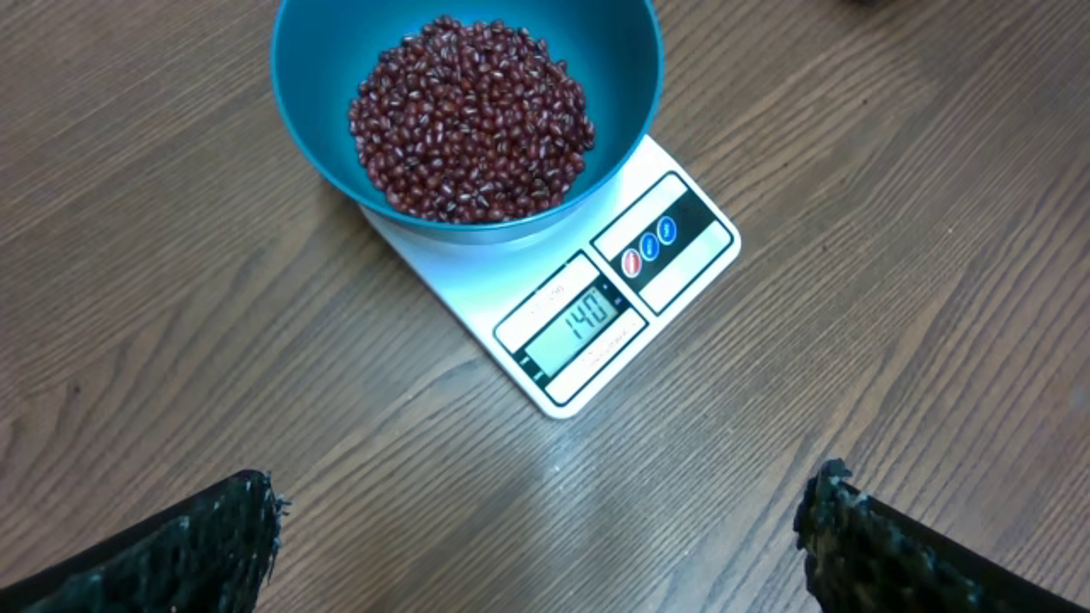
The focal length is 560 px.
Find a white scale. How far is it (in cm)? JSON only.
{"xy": [566, 297], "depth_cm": 29.7}
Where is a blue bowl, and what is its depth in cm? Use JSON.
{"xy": [334, 33], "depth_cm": 26.5}
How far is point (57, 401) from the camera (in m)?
0.28
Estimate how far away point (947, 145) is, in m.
0.36
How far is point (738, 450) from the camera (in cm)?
30.3
